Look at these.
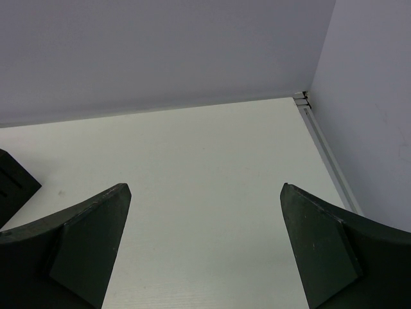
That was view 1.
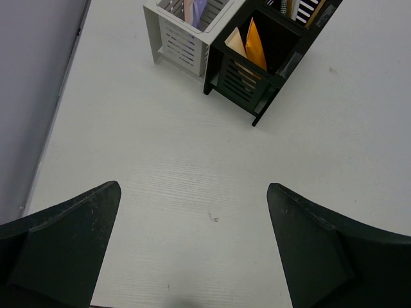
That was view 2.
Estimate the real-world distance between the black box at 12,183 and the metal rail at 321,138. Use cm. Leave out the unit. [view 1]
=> 71.6
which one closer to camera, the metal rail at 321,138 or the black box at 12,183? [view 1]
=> black box
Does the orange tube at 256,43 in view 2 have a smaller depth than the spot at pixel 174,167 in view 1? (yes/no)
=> yes
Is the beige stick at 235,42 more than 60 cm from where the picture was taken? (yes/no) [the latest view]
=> no
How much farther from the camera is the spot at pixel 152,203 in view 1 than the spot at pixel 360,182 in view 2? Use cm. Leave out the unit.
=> 12.9
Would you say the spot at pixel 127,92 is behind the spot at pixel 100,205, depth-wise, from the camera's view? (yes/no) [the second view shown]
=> yes
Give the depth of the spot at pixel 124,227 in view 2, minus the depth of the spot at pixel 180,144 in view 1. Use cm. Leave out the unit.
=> -26.7
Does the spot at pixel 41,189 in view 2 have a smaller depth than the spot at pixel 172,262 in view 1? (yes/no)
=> yes
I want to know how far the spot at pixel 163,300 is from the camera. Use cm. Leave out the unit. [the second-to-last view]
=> 42.3
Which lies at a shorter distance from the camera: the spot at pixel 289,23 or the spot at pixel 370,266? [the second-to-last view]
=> spot at pixel 370,266
